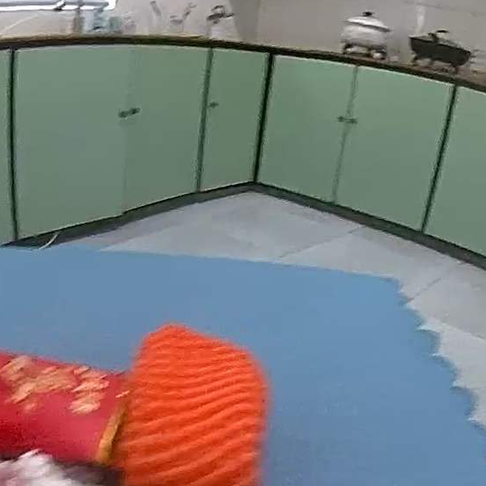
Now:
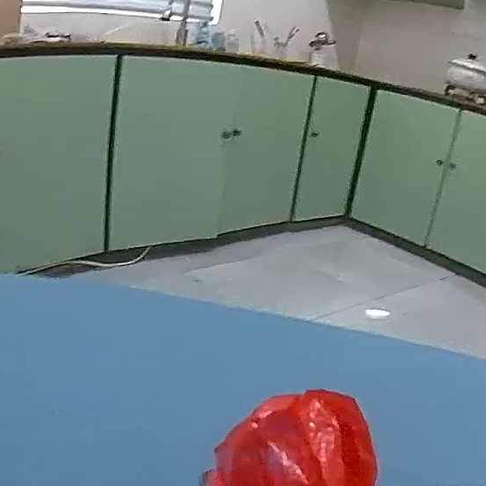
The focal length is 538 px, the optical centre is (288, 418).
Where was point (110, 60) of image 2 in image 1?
[4, 55]
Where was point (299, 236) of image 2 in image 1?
[208, 205]
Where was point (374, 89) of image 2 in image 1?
[272, 55]
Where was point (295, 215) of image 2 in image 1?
[202, 185]
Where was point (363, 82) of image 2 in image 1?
[259, 49]
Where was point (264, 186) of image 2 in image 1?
[168, 159]
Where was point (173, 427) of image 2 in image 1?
out of view
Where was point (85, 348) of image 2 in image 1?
out of view
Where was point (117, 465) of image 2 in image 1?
out of view
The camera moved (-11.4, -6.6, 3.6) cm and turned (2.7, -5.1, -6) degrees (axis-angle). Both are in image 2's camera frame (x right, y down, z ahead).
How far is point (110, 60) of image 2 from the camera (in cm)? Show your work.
Match in image 1: (4, 55)
Lens distortion: too large to triangulate
Estimated depth ≈ 130.6 cm
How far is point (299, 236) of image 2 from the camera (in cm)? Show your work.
Match in image 1: (208, 205)
Lens distortion: too large to triangulate
Estimated depth ≈ 236.7 cm
